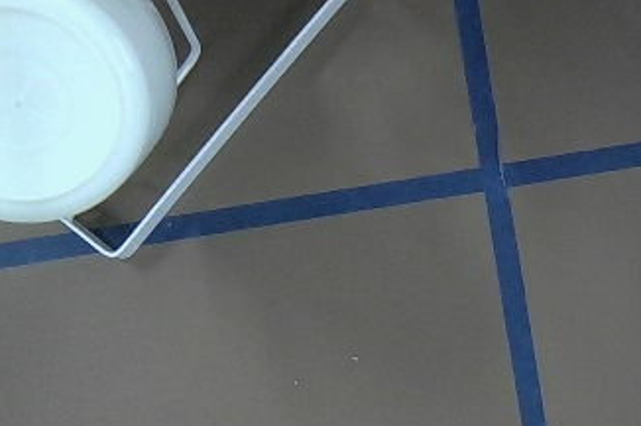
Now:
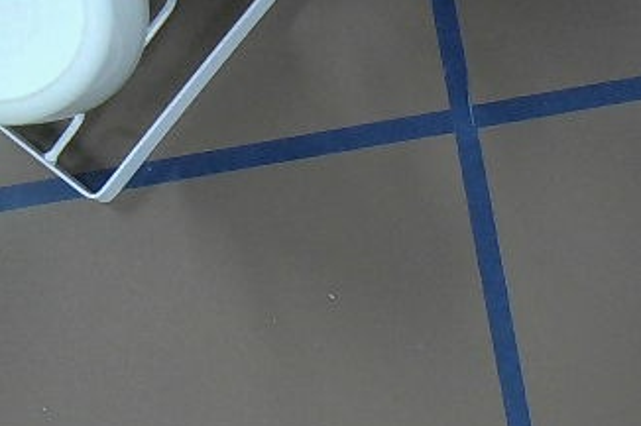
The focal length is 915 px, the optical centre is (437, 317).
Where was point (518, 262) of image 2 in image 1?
[547, 325]
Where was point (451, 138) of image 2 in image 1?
[481, 197]
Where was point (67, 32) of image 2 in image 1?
[103, 129]
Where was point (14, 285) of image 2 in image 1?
[27, 342]
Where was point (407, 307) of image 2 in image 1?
[433, 370]
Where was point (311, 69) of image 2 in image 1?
[338, 124]
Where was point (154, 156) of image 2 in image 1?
[174, 211]
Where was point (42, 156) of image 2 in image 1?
hidden
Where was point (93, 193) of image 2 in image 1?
[112, 251]
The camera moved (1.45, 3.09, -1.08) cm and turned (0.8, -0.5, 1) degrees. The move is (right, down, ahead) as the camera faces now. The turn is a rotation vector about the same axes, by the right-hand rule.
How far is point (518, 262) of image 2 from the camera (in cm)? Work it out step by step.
Match in image 1: (547, 325)
Lens distortion: small
With the camera's turn undone = (547, 325) rotated by (-0.8, 0.5, -1) degrees = (555, 336)
Parallax in y = 336 − 262 = 74 px
Pixels from centre = 336 − 317 = 19 px
Depth = (focal length × move down − pixels from centre × move ahead) ÷ parallax = (915 × 3.09 − 19 × (-1.08)) ÷ 74 = (2827.35 − (-20.52)) ÷ 74 = 2847.87 ÷ 74 = 38.5 cm
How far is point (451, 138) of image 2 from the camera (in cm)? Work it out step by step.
Match in image 1: (481, 197)
Lens distortion: small
With the camera's turn undone = (481, 197) rotated by (-0.8, 0.5, -1) degrees = (487, 209)
Parallax in y = 209 − 138 = 71 px
Pixels from centre = 209 − 317 = -108 px
Depth = (focal length × move down − pixels from centre × move ahead) ÷ parallax = (915 × 3.09 − (-108) × (-1.08)) ÷ 71 = (2827.35 − 116.64) ÷ 71 = 2710.71 ÷ 71 = 38.2 cm
